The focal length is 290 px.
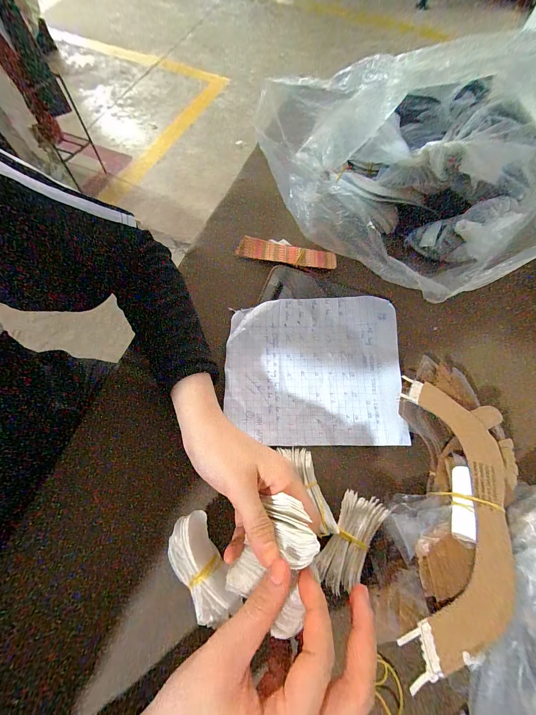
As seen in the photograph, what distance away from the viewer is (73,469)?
336 millimetres

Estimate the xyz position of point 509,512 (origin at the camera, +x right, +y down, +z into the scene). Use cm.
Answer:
(20.4, 13.0, 24.1)

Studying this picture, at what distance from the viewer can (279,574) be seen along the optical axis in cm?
17.3

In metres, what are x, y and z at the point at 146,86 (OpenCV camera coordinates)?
(-0.601, -1.338, 1.412)

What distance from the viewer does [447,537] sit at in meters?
0.223

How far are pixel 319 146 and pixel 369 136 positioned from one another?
0.080 metres

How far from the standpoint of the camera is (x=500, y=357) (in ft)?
1.159

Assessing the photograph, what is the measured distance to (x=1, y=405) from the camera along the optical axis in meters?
0.301

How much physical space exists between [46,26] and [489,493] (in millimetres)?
2972

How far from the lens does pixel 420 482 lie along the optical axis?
0.954 ft

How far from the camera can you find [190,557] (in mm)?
234

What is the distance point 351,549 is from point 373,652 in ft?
0.305

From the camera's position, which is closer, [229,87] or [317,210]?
[317,210]

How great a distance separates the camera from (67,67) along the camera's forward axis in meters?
1.675

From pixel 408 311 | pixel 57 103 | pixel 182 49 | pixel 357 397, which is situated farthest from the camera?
pixel 182 49

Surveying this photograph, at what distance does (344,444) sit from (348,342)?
0.384ft

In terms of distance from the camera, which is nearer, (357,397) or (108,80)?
(357,397)

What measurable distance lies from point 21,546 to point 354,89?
556 millimetres

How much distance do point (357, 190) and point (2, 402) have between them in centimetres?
50.7

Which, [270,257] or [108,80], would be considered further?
[108,80]

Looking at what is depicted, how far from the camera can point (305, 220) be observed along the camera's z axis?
0.385 metres

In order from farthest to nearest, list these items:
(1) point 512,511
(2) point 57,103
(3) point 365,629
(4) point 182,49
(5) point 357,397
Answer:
(4) point 182,49, (2) point 57,103, (5) point 357,397, (1) point 512,511, (3) point 365,629

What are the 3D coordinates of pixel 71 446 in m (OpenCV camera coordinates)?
(-0.232, 0.105, 0.338)
